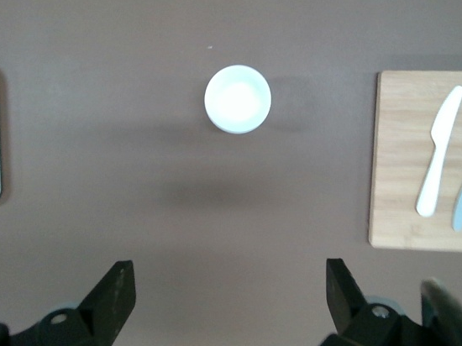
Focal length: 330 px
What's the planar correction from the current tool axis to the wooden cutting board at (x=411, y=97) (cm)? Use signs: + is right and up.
+22.0, +9.2
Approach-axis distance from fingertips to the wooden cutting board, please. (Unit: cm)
26.6
